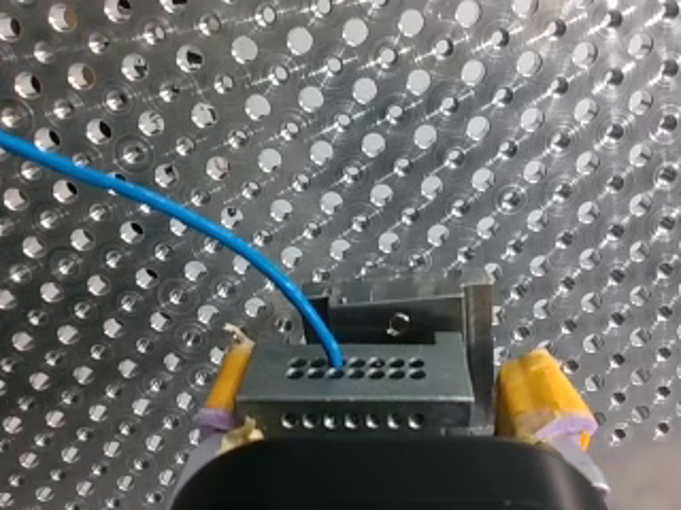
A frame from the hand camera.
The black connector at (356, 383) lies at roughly 109 millimeters from the camera.
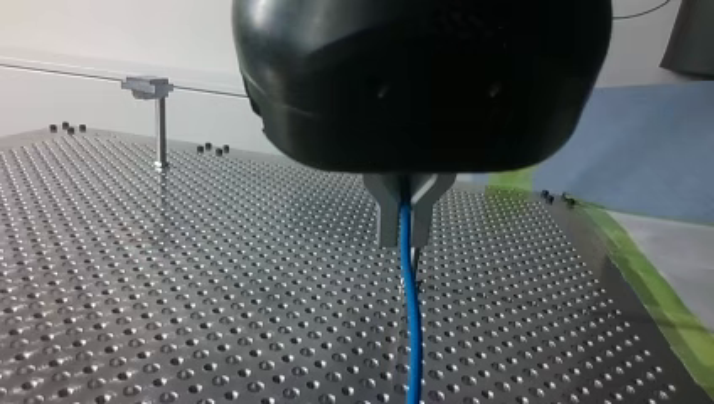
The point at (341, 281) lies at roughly 416 millimeters from the camera.
